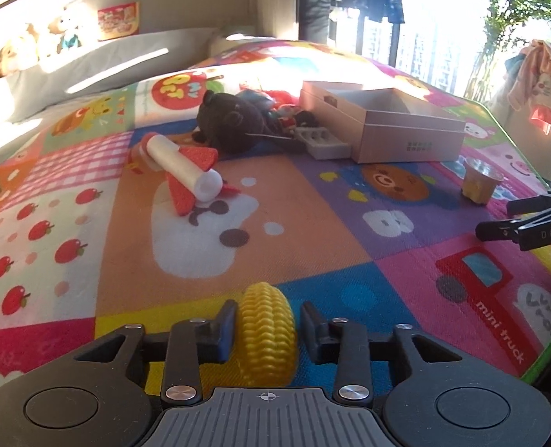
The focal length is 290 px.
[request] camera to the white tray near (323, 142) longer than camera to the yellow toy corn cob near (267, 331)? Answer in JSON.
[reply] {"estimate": true}
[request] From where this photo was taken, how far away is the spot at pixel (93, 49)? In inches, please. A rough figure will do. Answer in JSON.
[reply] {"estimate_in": 42}
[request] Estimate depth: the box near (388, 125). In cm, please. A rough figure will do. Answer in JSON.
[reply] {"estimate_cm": 31}
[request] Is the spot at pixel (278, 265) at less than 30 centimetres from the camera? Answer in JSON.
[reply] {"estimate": true}
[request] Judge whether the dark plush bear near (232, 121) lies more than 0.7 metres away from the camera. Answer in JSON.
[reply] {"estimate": false}
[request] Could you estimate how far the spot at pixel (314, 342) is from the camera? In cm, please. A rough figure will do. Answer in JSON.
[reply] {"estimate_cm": 10}
